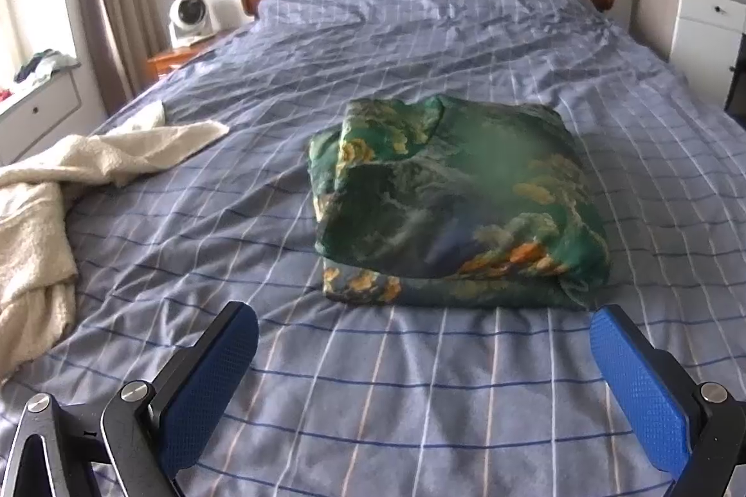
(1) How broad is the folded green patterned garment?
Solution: About 10.6 inches.
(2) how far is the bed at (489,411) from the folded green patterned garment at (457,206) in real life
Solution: About 6.4 inches.
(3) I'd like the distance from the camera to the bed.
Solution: About 10.5 inches.
